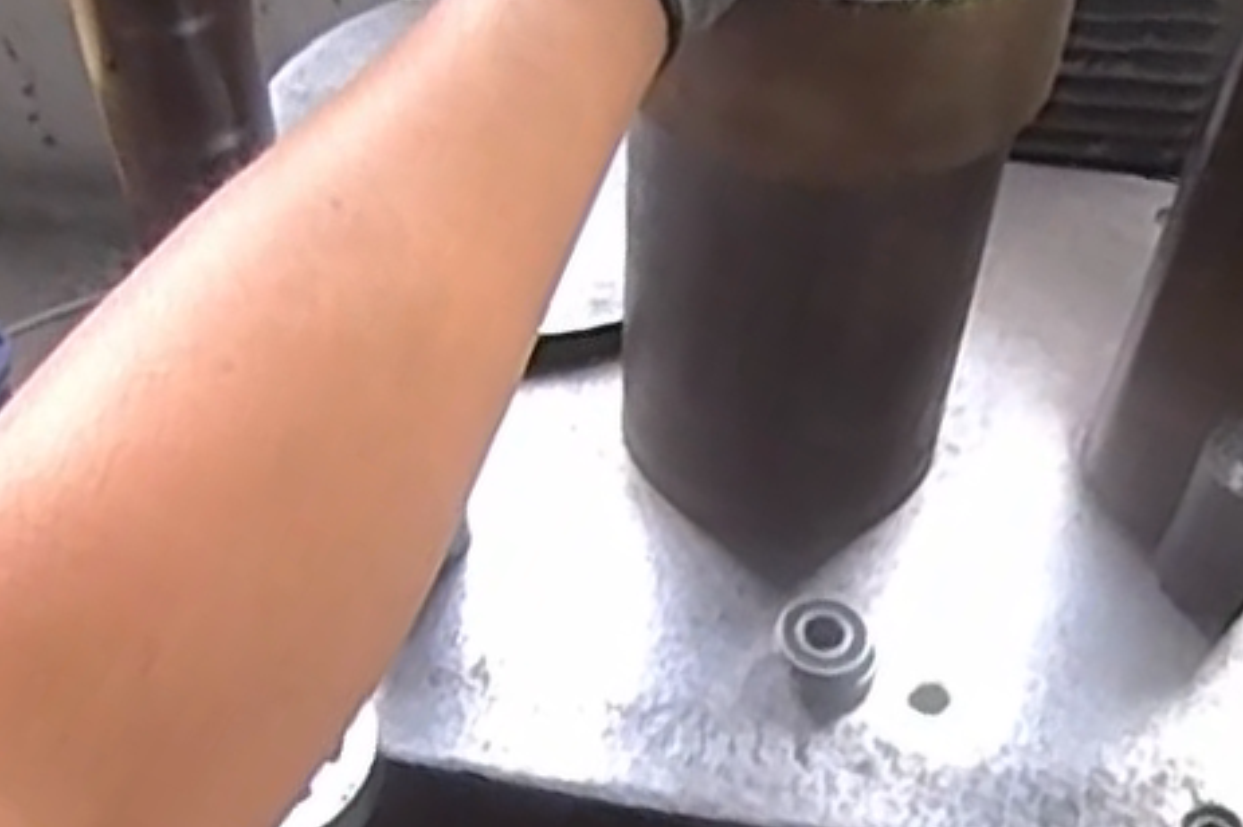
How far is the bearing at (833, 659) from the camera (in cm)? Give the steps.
Endpoints: (826, 597), (826, 722)
Real size ≈ 4.6 cm
Size in the image = 722 - 597 = 125 px
Focal length ≈ 1590 px
Distance from the camera = focal length × real size / size in the image = 1590 × 4.6 / 125 = 58.5 cm
